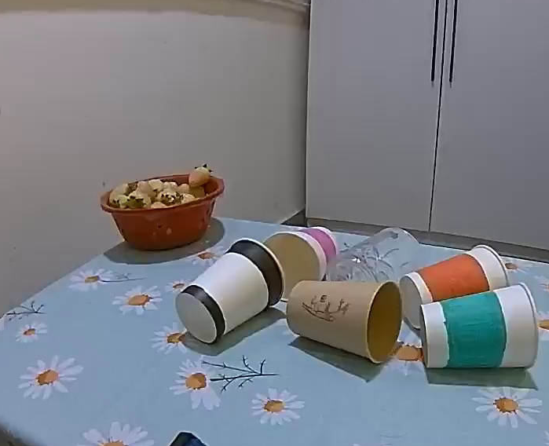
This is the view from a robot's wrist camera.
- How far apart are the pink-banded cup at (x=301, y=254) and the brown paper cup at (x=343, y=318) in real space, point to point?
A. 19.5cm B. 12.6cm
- B.
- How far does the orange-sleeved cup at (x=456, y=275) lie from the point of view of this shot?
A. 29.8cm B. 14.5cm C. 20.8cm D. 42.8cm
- D.
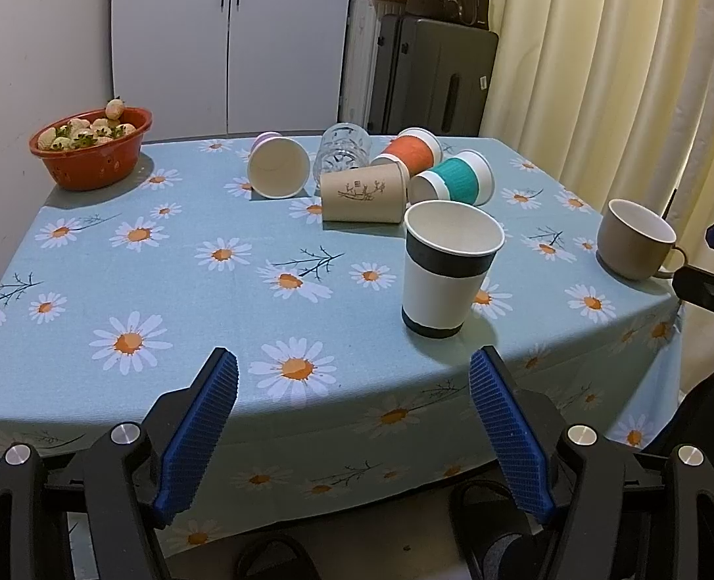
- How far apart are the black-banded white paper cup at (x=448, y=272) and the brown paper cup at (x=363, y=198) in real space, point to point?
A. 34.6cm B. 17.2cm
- B.
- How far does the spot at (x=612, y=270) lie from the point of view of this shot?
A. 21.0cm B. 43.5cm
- B.
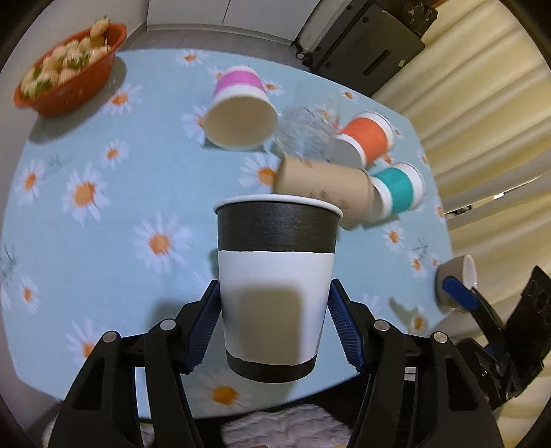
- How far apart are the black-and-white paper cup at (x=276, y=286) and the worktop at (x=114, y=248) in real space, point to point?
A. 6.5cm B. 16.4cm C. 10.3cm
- B.
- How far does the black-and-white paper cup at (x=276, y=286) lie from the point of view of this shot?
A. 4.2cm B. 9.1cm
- B.
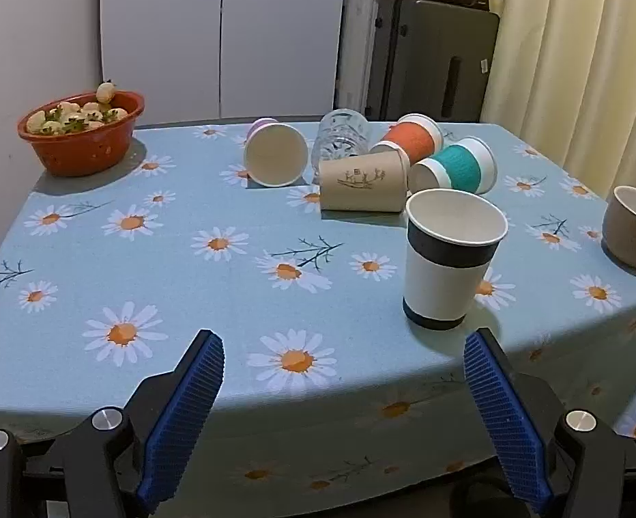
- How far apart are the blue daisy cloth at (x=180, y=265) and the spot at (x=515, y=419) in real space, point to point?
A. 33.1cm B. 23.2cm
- A.
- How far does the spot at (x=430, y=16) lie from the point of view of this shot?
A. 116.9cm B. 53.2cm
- A.
